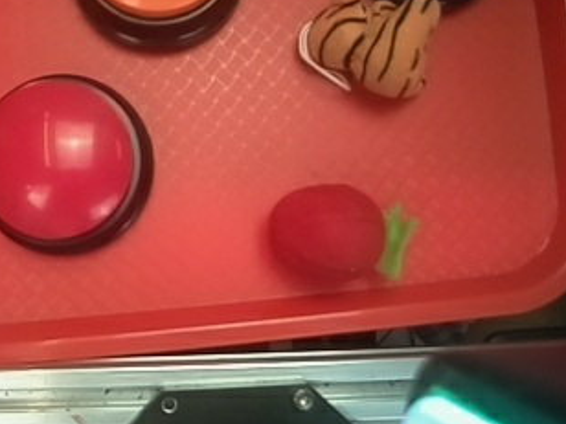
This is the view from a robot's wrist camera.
Operator: Tell me the distance between the red button at (57, 162) and the small red fuzzy ball at (328, 232).
(a) 12.3 cm
(b) 3.0 cm
(c) 24.8 cm
(d) 6.1 cm
Robot: a
Operator: Where along the depth axis is the red button at (57, 162), counting from the camera?
(a) 12.0 cm
(b) 5.6 cm
(c) 56.1 cm
(d) 26.0 cm
Robot: d
Operator: Which is closest to the camera between the small red fuzzy ball at (328, 232) and the surface at (480, 37)?
(a) the surface at (480, 37)
(b) the small red fuzzy ball at (328, 232)
Robot: b
Operator: Could you estimate how far the surface at (45, 412) is from the camera?
(a) 53.4 cm
(b) 27.2 cm
(c) 105.2 cm
(d) 13.8 cm
Robot: b
Operator: what depth is the surface at (2, 39) at
(a) 46.2 cm
(b) 29.1 cm
(c) 116.5 cm
(d) 73.4 cm
Robot: b
Operator: Can you estimate how far the surface at (484, 200) is from the surface at (269, 311)?
(a) 2.7 cm
(b) 1.2 cm
(c) 5.8 cm
(d) 12.5 cm
Robot: d
Operator: i need the depth for the surface at (541, 78)
(a) 22.6 cm
(b) 49.8 cm
(c) 33.5 cm
(d) 15.2 cm
Robot: c
Operator: distance from camera to the surface at (269, 311)?
(a) 13.5 cm
(b) 29.7 cm
(c) 143.7 cm
(d) 65.4 cm
Robot: b
